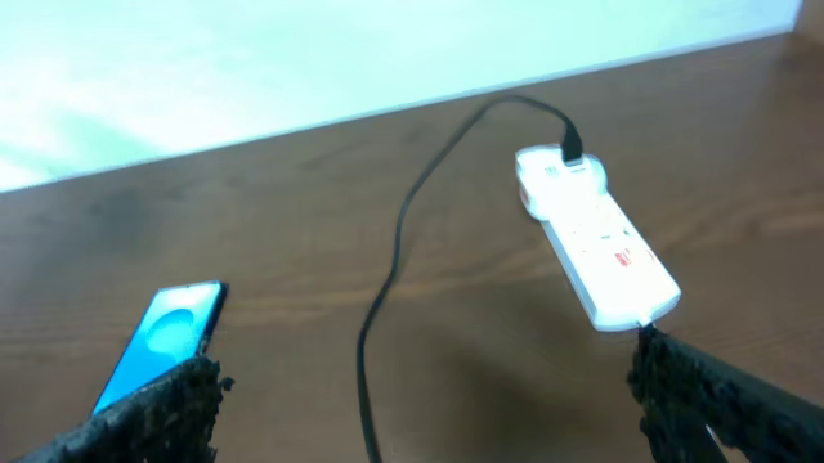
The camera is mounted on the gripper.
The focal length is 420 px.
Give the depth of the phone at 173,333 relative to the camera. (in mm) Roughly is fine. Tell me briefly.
Depth: 359 millimetres.
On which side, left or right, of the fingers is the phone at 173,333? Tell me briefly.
From what I can see, left.
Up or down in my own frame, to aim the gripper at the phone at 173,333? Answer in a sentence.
It's down.
